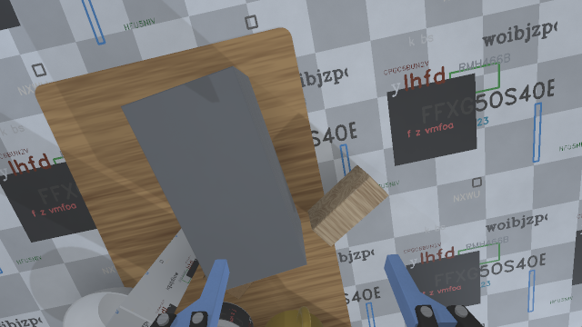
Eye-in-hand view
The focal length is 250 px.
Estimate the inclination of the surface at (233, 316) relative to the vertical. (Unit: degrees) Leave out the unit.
0
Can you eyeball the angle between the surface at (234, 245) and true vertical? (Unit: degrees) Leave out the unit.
90
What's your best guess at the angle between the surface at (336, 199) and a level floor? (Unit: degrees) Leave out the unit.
89
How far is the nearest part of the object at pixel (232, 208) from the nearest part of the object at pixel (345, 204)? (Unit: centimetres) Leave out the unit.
1.2
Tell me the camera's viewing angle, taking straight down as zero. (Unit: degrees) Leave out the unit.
14
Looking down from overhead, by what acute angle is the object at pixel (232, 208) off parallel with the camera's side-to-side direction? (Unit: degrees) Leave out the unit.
71
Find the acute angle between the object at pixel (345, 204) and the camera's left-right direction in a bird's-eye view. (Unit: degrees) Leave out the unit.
45
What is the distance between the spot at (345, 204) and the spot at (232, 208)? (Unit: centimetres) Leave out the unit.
10.9
